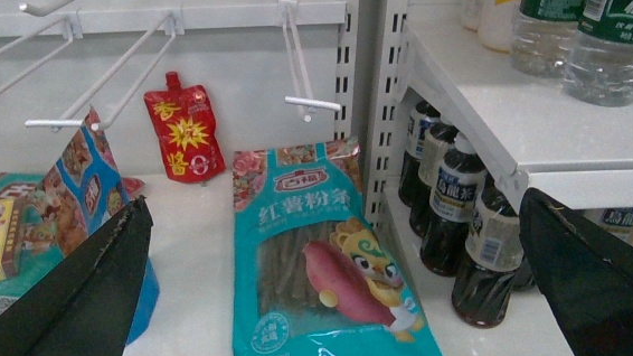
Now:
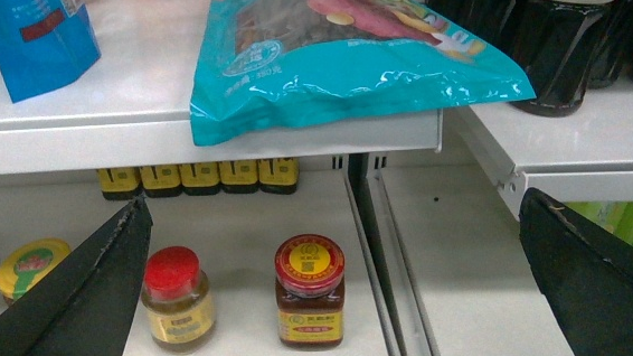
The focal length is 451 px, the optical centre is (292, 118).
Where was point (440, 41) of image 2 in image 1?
[394, 319]
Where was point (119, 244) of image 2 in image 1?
on the gripper
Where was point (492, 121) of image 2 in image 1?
[438, 331]
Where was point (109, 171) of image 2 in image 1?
hidden
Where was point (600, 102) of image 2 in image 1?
[519, 308]
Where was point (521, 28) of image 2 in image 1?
[460, 266]
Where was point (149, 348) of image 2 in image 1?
out of view
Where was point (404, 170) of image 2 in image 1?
hidden
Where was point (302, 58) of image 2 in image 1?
[303, 347]
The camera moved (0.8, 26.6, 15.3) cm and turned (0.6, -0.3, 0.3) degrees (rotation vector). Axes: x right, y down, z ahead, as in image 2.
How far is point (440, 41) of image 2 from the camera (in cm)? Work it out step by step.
Same point in image 1: (394, 319)
Lens distortion: small
Corrected for the turn = (394, 319) rotated by (-0.6, 0.3, -0.3) degrees = (398, 324)
Shift in y = 324 - 41 = 283 px
Pixels from centre = 324 - 118 = 206 px
Depth = (focal length * move down - pixels from centre * move ahead) / shift = (451 * 26.6 - 206 * 15.3) / 283 = (11996.6 - 3151.8) / 283 = 8844.8 / 283 = 31.3 cm
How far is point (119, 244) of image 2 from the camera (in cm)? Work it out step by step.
Same point in image 1: it moves with the camera, so can't triangulate
Estimated depth ≈ 8.2 cm
